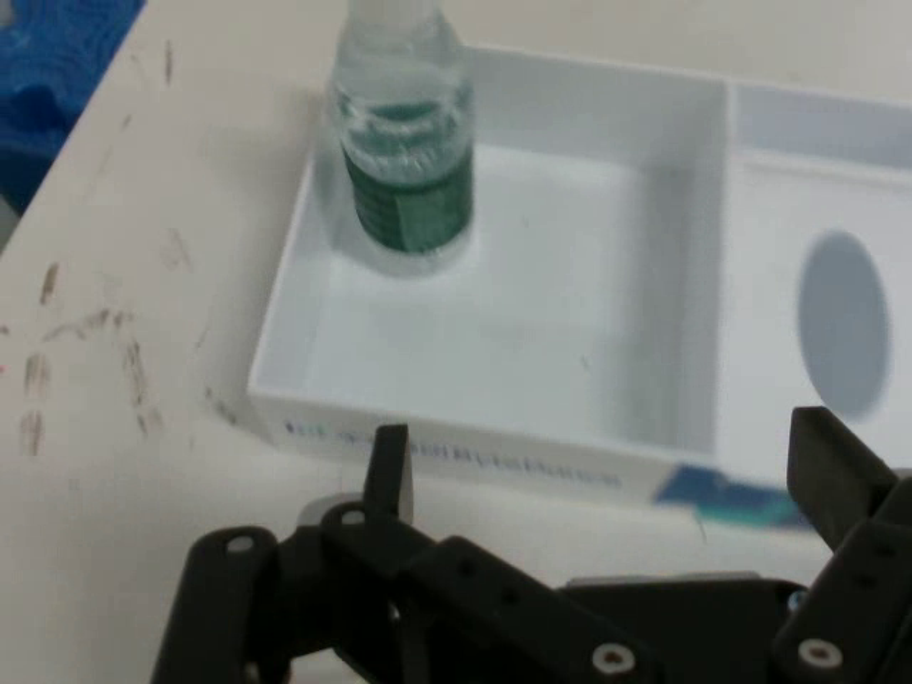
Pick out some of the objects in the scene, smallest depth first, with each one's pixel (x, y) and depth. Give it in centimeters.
1. clear plastic bottle: [403, 109]; 34.3 cm
2. blue plastic object: [713, 496]; 37.5 cm
3. white box: [657, 268]; 46.7 cm
4. blue plastic object: [54, 54]; 58.2 cm

